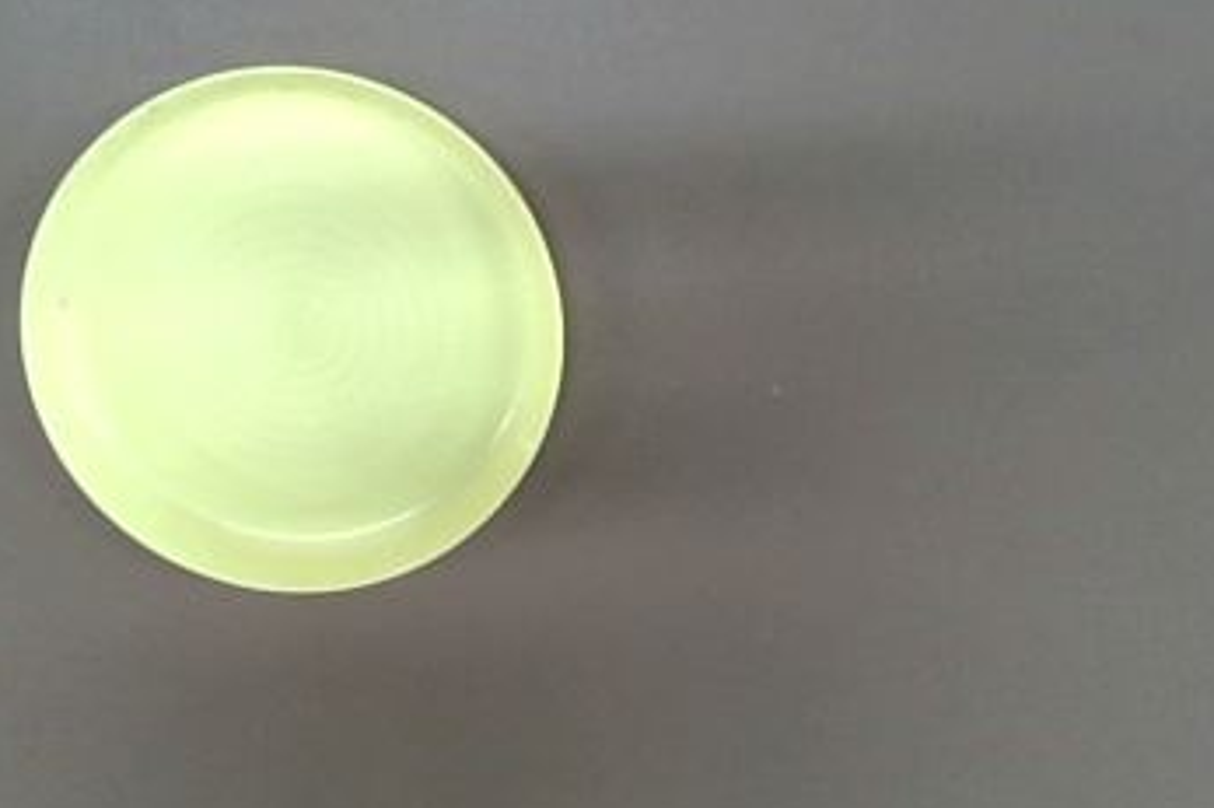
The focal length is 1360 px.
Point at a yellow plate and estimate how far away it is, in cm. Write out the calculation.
Pixel: (299, 337)
Edge pixels: (22, 328), (561, 328)
Size in pixels = 561 - 22 = 539 px
True size ≈ 18.7 cm
Depth = focal length · true size / size in pixels = 1360 · 18.7 / 539 = 47.2 cm
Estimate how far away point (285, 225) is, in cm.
46.5
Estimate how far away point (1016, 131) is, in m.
0.460
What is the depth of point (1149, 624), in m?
0.509
